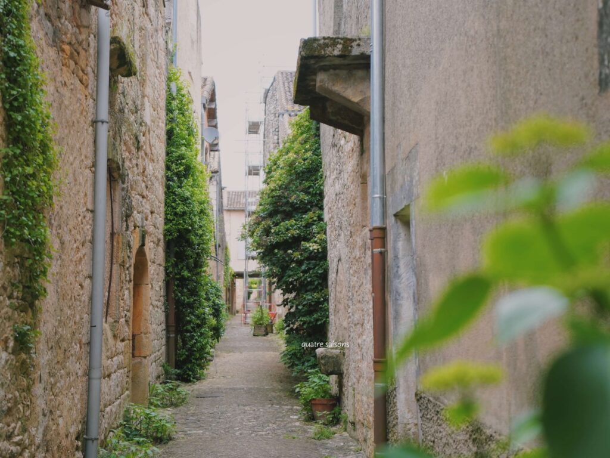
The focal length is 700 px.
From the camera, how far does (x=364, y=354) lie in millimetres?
6223

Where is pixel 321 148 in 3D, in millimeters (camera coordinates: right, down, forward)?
(259, -1276, 11023)

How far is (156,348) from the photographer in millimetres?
9789

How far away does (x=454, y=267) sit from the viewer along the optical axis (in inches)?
127

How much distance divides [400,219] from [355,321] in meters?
2.19

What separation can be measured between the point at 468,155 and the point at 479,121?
0.20 meters

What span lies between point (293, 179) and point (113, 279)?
5742mm

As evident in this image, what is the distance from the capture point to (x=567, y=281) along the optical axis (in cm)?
31

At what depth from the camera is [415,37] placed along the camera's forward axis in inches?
163

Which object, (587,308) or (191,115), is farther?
(191,115)

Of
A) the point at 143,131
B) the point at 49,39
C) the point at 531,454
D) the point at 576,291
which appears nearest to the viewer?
the point at 576,291

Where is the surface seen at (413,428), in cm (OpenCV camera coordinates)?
(70, 129, 451)

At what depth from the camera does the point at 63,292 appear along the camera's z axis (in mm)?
4555

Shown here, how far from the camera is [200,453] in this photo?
6586mm

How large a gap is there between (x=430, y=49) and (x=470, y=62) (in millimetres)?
822

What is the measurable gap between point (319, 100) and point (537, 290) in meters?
5.94

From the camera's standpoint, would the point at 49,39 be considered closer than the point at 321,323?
Yes

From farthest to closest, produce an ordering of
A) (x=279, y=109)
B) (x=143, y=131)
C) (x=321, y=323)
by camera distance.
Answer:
1. (x=279, y=109)
2. (x=321, y=323)
3. (x=143, y=131)

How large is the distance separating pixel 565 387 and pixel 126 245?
705 cm

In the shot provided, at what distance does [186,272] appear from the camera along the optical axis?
11.2 metres

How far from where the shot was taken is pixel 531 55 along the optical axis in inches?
88.8

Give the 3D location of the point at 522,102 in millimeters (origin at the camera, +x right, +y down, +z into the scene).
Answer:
(735, -427, 2354)

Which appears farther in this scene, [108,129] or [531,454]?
[108,129]
